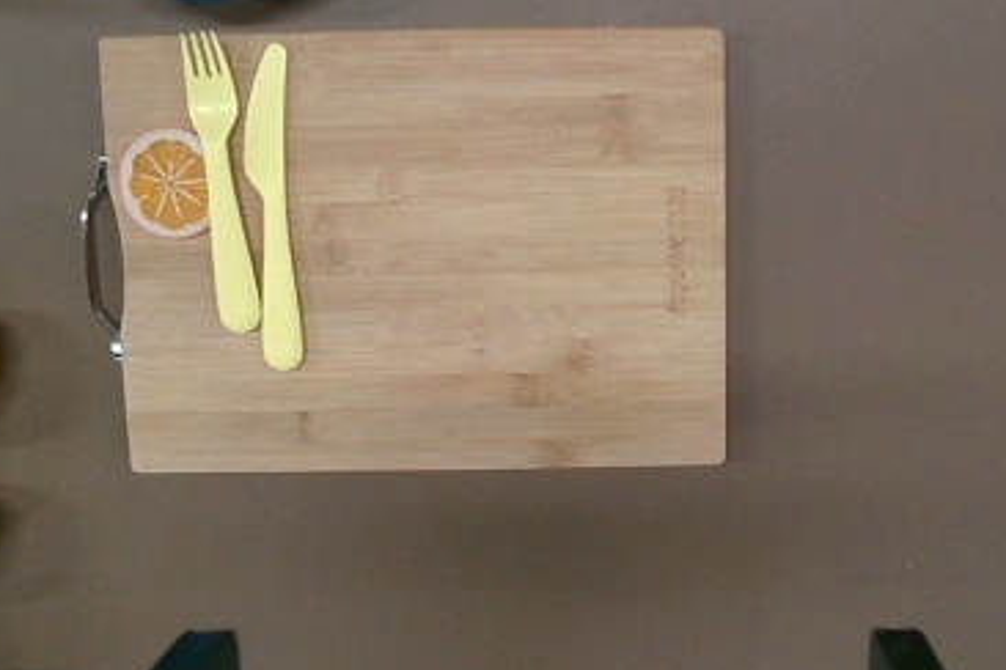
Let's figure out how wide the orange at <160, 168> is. 0.044 metres
